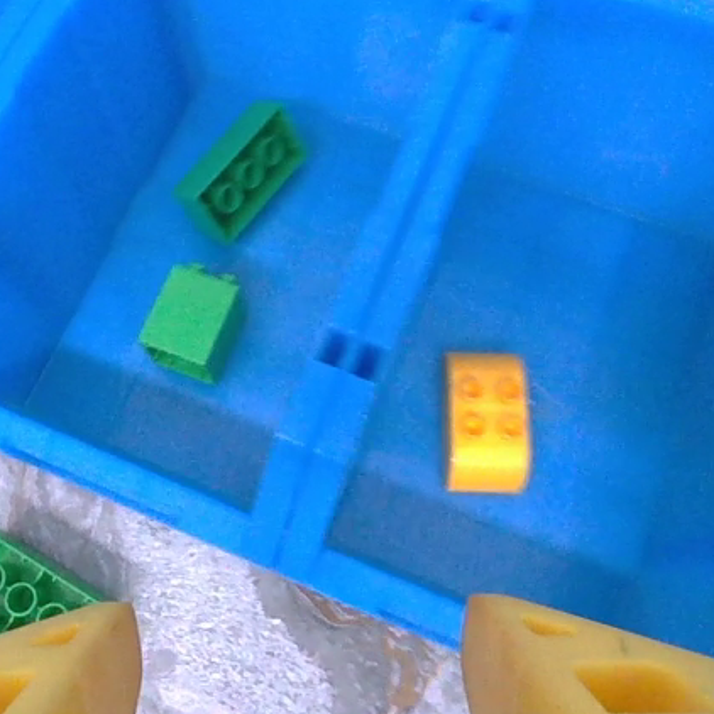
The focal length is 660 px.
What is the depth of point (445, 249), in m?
0.322
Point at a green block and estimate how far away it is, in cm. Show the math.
Pixel: (252, 159)
Opposite edges: (196, 223), (289, 120)
Apparent size = sqrt((289 - 196)**2 + (223 - 120)**2) = 139 px
Physical size ~ 6.7 cm
Distance from the camera = focal length * physical size / apparent size = 660 * 6.7 / 139 = 31.8 cm
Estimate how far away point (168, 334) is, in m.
0.280
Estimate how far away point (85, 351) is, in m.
0.312
